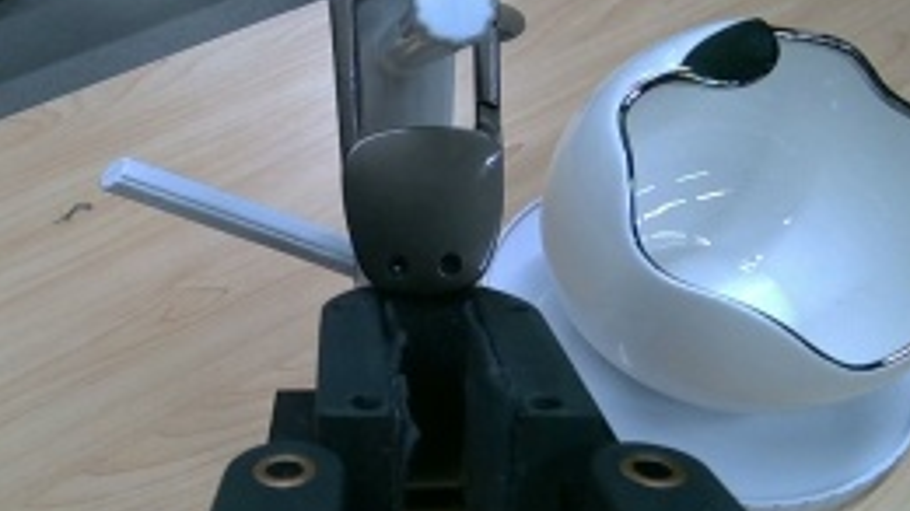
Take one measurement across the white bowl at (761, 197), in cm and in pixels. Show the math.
True span ~ 13.6 cm
Opposite edges: (635, 377), (877, 82)
Span in pixels = sqrt((877 - 635)**2 + (377 - 82)**2) = 382 px
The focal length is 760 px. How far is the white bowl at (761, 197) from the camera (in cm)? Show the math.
Distance = focal length * true span / span in pixels = 760 * 13.6 / 382 = 27.1 cm
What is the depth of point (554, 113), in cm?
41.0
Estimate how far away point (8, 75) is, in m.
1.511
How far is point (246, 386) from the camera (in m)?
0.305
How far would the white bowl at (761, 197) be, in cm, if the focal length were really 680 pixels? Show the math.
Distance = focal length * true span / span in pixels = 680 * 13.6 / 382 = 24.2 cm
